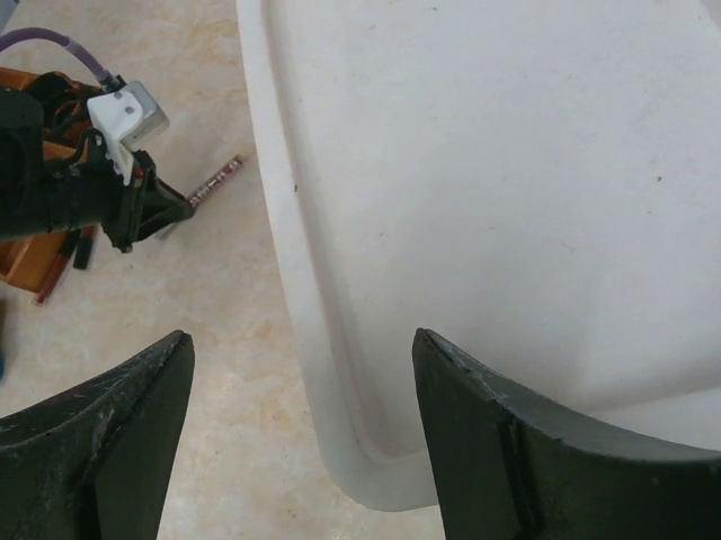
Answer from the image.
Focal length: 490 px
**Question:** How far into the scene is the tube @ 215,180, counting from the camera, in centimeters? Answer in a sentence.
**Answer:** The tube @ 215,180 is at a depth of 53.3 cm.

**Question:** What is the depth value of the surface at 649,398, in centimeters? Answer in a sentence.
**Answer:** The range from the camera to the surface at 649,398 is 15.3 cm.

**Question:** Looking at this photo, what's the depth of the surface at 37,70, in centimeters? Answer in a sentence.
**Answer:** In this image, the depth of the surface at 37,70 is roughly 69.6 cm.

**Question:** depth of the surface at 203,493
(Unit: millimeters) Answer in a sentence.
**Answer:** The range from the camera to the surface at 203,493 is 427 mm.

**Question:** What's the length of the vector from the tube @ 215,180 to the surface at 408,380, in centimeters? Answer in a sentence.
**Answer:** The actual distance between the tube @ 215,180 and the surface at 408,380 is close to 42.4 cm.

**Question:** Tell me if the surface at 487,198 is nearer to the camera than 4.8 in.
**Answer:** No

